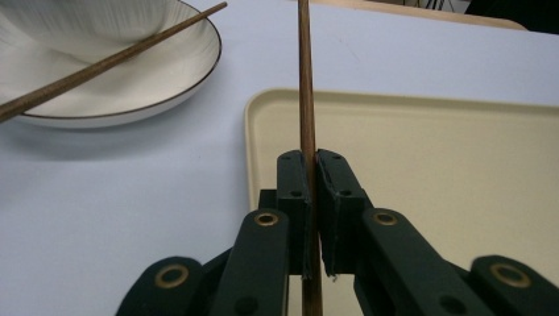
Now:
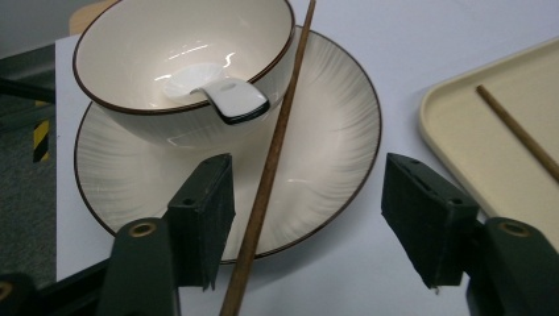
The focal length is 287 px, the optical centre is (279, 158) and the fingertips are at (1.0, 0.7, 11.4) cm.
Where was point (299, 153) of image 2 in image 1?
[141, 91]
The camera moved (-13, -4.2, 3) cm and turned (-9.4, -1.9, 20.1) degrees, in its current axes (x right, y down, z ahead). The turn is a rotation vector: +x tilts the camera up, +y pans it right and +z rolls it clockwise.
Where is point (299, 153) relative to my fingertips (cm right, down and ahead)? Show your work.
Match in image 1: (141, 91)
Lens distortion: small
Corrected for the turn = (141, 91) rotated by (9.4, 1.9, -20.1) degrees = (124, 94)
Disparity in x = 124 - 299 = -175 px
Pixels from centre = 124 - 279 = -155 px
Depth = (focal length * move right - pixels from centre * move ahead) / disparity = (287 * (-13) - (-155) * 3) / (-175) = (-3731 - (-465)) / (-175) = -3266 / (-175) = 18.7 cm
Right of the camera = (x - centre x) * depth / focal length = (299 - 279) * 18.7 / 287 = 1.3 cm
Down from the camera = (y - centre y) * depth / focal length = (153 - 158) * 18.7 / 287 = -0.3 cm
Offset = (right, down, depth) - fingertips = (1.3, -0.3, 18.7) - (1.0, 0.7, 11.4) = (0.3, -1.0, 7.3) cm
Between the fingers? no
